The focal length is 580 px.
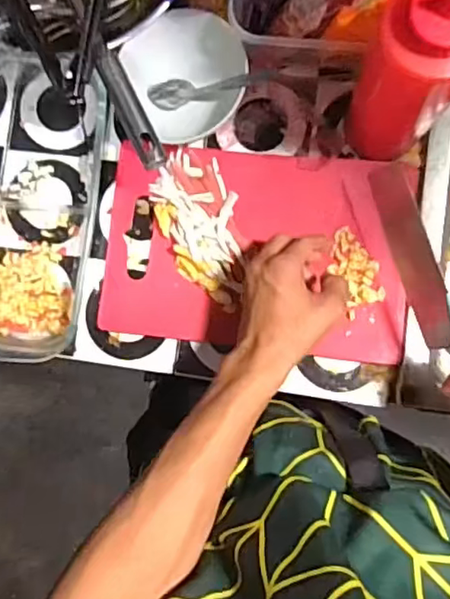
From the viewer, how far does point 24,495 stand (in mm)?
1387

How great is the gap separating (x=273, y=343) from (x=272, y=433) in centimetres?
7.5

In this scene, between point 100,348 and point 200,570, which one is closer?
point 200,570

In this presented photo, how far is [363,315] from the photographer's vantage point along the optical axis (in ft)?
1.762

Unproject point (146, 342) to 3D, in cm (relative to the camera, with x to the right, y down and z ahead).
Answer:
(-7.6, 4.1, 56.4)

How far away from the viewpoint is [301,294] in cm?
45.6

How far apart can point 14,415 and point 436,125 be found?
46.92 inches

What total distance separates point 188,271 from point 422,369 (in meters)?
0.226

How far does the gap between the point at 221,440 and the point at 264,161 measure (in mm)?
269

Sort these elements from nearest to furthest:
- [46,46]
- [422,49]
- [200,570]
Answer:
[422,49] → [200,570] → [46,46]

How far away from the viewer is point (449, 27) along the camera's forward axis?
0.322 meters

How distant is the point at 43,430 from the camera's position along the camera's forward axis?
1410 millimetres

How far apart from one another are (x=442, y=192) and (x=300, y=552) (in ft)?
1.109

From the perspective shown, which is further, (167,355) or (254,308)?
(167,355)

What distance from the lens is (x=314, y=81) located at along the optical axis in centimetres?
55.9

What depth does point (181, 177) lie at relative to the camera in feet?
1.782

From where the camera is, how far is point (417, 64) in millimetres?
345

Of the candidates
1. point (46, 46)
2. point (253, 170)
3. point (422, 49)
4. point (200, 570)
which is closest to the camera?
point (422, 49)

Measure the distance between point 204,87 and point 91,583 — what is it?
40.7 cm

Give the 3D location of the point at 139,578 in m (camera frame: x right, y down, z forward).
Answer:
(-0.052, 0.170, 0.362)

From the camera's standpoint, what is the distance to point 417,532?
38.5 centimetres

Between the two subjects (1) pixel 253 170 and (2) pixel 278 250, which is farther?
(1) pixel 253 170

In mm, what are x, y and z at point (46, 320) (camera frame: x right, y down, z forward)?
(-171, 21, 551)
